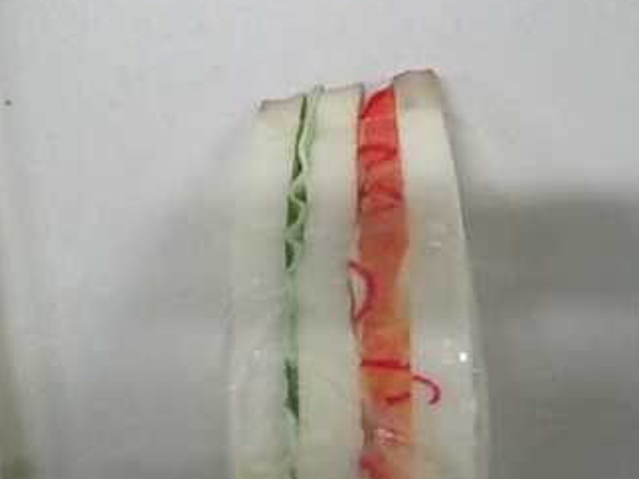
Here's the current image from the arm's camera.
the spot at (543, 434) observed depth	21.5 cm
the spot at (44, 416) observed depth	23.0 cm
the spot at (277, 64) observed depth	20.5 cm
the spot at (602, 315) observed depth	20.7 cm
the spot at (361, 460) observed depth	13.7 cm
